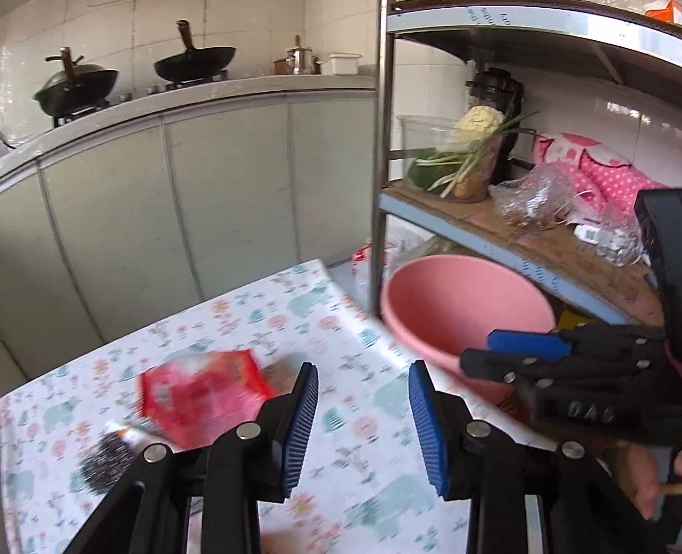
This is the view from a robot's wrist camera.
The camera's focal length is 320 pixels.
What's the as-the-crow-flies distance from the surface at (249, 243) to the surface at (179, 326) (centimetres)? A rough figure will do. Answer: Around 74 centimetres, point to point.
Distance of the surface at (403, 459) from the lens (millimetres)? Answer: Its depth is about 219 millimetres.
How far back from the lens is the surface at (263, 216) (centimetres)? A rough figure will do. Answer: About 105 centimetres.
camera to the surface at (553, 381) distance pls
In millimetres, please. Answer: The camera is 111 millimetres from the surface at (553, 381).
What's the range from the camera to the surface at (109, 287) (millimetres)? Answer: The surface at (109, 287) sits about 797 millimetres away.
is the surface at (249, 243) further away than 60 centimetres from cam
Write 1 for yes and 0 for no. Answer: 1
